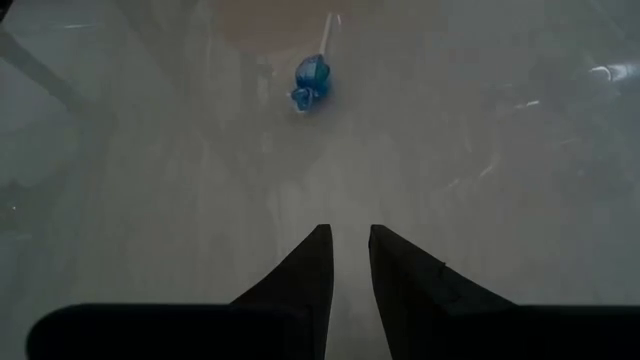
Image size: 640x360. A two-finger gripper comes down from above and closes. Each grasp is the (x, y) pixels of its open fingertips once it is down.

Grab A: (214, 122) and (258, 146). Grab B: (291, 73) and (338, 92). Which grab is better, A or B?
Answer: B

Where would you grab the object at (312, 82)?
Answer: [[284, 75], [346, 92]]

